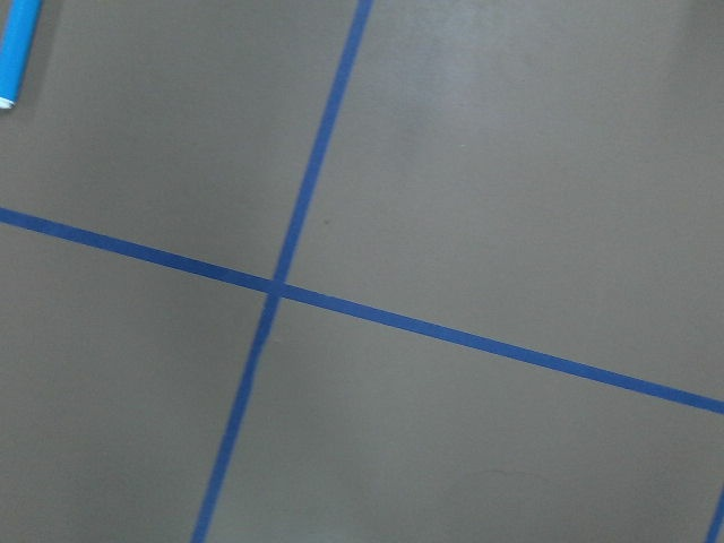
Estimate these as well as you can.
(1) Range to the spot at pixel (11, 488)? [cm] Use a full sentence.
Solution: In camera coordinates, the spot at pixel (11, 488) has a depth of 37.5 centimeters.
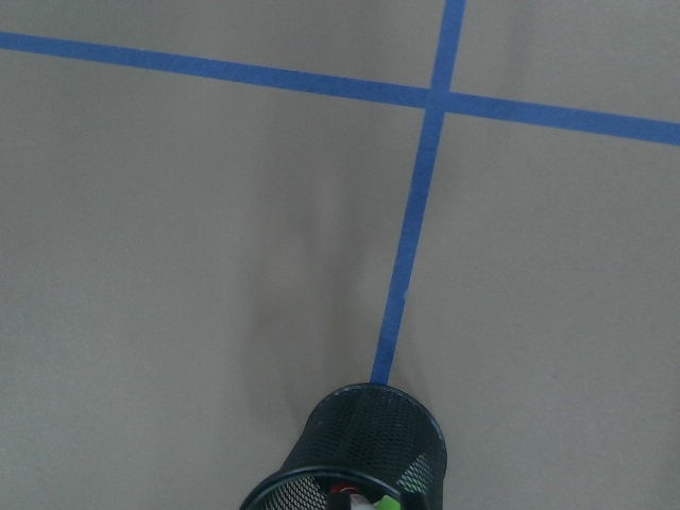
(2) Range to the spot at pixel (37, 258)? [cm] Use a full sentence.
Solution: In camera coordinates, the spot at pixel (37, 258) has a depth of 31.6 centimeters.
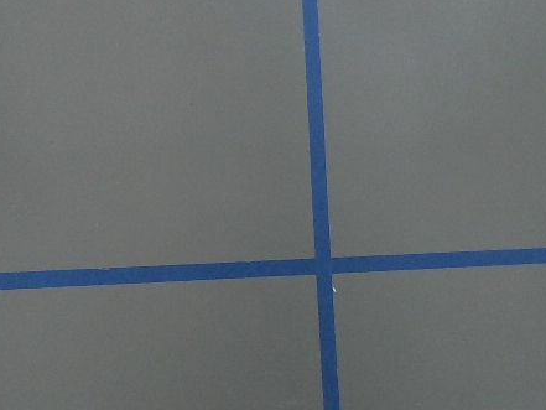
(3) Range to the spot at pixel (19, 19)? [cm] Use a full sentence.
Solution: In camera coordinates, the spot at pixel (19, 19) has a depth of 34.6 centimeters.
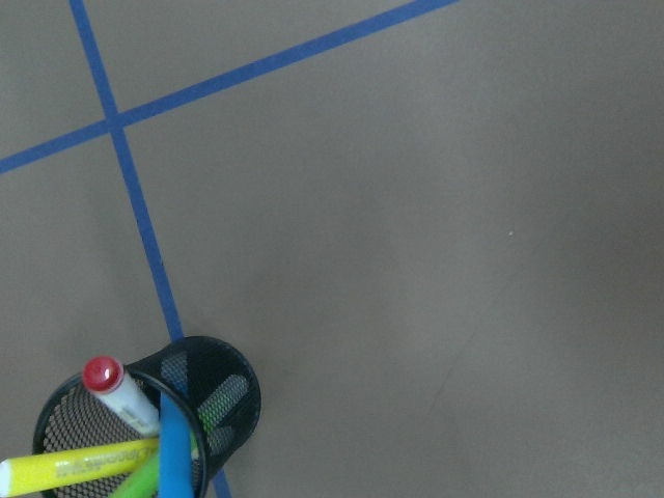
(4) Range to the spot at pixel (21, 107)? [cm] Use a full sentence.
Solution: In camera coordinates, the spot at pixel (21, 107) has a depth of 34.0 centimeters.
